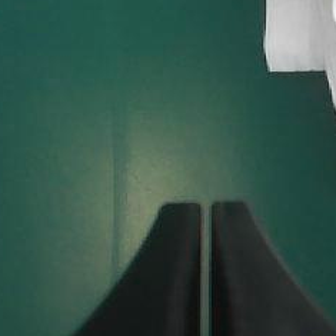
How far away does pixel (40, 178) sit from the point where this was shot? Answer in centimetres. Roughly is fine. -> approx. 36 centimetres
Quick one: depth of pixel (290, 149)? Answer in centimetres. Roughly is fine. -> approx. 32 centimetres
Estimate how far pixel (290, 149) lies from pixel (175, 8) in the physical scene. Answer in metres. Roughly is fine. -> approx. 0.09 metres
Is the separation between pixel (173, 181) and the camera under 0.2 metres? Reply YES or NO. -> NO
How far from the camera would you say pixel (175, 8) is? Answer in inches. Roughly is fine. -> approx. 13 inches
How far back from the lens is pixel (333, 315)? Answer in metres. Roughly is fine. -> approx. 0.32 metres
